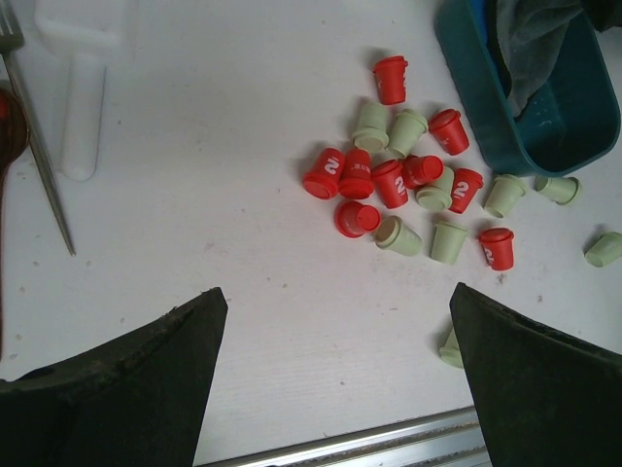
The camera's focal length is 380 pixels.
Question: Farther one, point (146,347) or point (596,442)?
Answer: Point (146,347), I'd say.

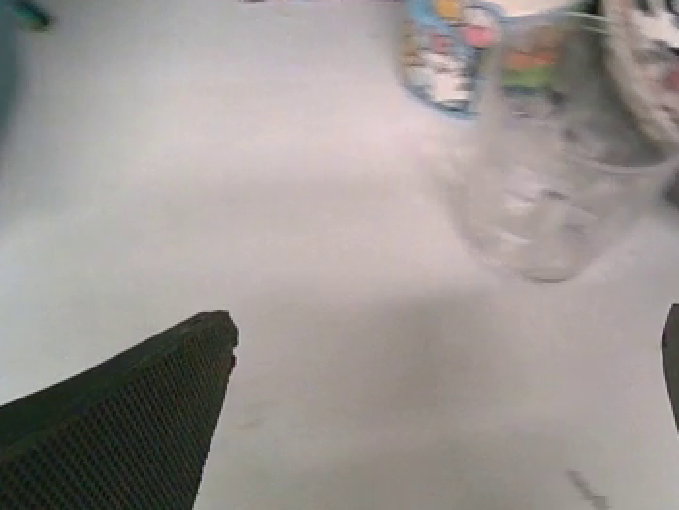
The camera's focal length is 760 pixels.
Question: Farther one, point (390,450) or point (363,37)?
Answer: Point (363,37), I'd say.

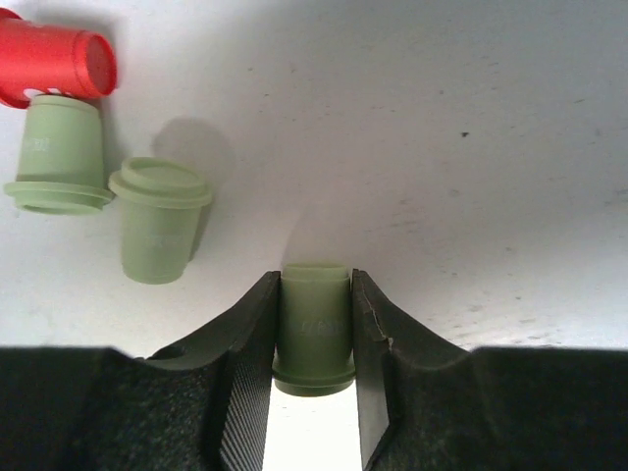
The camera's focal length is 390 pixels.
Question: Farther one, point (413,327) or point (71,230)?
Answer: Point (71,230), I'd say.

